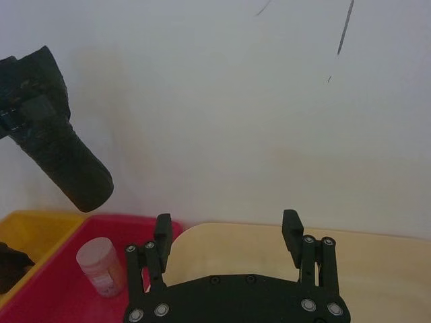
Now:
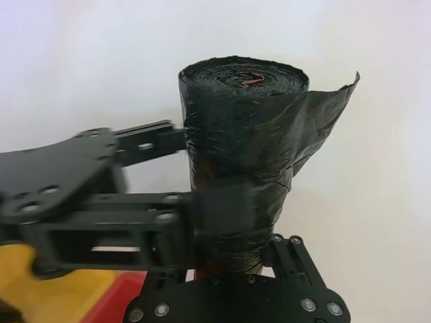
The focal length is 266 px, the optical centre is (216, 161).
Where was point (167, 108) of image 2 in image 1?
[71, 89]
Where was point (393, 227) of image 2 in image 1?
[222, 127]
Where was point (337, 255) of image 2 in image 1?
[205, 158]
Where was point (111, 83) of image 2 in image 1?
hidden
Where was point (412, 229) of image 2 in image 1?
[232, 125]
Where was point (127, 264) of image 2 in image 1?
on the gripper
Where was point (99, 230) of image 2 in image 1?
on the gripper
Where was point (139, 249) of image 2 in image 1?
on the gripper
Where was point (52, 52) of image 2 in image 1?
out of view
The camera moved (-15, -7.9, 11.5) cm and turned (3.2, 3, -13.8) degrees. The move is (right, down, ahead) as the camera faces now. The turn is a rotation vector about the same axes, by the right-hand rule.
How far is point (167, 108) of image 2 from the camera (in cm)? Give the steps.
Same point in image 1: (71, 89)
Lens distortion: small
Corrected for the turn = (71, 89) rotated by (-3.2, -3, 13.8) degrees = (75, 68)
Shift in x = 75 - 167 = -92 px
Pixels from centre = 75 - 216 = -141 px
Depth = (focal length * move right - pixels from centre * move ahead) / shift = (266 * (-15) - (-141) * 11.5) / (-92) = (-3990 - (-1621.5)) / (-92) = -2368.5 / (-92) = 25.7 cm
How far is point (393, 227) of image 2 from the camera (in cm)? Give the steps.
Same point in image 1: (222, 127)
Lens distortion: small
Corrected for the turn = (222, 127) rotated by (-3.2, -3, 13.8) degrees = (214, 143)
Shift in x = 214 - 393 = -179 px
Pixels from centre = 214 - 216 = -2 px
Depth = (focal length * move right - pixels from centre * move ahead) / shift = (266 * (-15) - (-2) * 11.5) / (-179) = (-3990 - (-23)) / (-179) = -3967 / (-179) = 22.2 cm
